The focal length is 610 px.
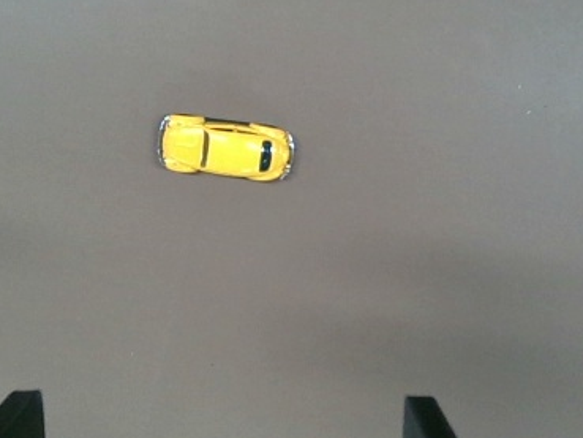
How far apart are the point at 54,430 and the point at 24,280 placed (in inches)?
5.98

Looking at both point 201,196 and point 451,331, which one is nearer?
point 201,196

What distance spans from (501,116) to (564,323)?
0.203 meters

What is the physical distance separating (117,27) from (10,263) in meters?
0.232

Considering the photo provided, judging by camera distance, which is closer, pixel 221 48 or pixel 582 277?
pixel 221 48

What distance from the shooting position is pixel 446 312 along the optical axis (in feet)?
1.862

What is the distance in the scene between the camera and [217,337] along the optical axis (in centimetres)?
56.7

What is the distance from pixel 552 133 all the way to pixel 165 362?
0.402 meters

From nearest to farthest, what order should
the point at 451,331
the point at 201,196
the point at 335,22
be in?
the point at 335,22
the point at 201,196
the point at 451,331

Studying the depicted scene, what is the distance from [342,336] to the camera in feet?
1.871

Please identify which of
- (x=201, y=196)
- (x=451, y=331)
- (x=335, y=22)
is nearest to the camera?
(x=335, y=22)

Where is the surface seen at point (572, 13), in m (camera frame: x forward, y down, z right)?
(0.506, -0.171, 0.234)

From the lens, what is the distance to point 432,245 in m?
0.552

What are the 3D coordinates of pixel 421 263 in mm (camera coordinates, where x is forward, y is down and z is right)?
(556, 39, 116)

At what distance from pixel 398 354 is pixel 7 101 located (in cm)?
41.5

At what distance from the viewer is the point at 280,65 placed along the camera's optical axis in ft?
1.670

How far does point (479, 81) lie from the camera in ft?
1.698

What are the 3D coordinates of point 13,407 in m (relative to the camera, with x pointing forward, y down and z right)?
(0.140, 0.043, -0.064)

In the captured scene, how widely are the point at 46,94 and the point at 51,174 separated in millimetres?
70

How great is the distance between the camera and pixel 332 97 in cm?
51.7

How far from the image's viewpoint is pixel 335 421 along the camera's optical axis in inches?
23.28

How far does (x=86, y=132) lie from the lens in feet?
1.695

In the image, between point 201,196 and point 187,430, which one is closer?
point 201,196
